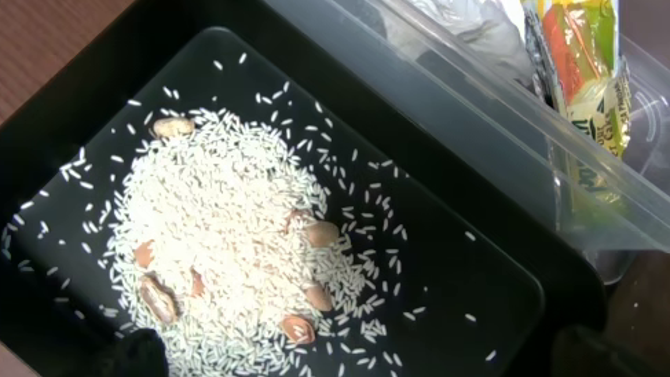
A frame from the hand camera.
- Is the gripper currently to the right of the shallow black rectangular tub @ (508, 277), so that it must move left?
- No.
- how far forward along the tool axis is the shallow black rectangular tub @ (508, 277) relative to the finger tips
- Estimated 0.129 m.
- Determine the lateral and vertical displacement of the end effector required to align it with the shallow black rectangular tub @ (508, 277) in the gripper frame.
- You'd move 0.083 m right and 0.076 m down.
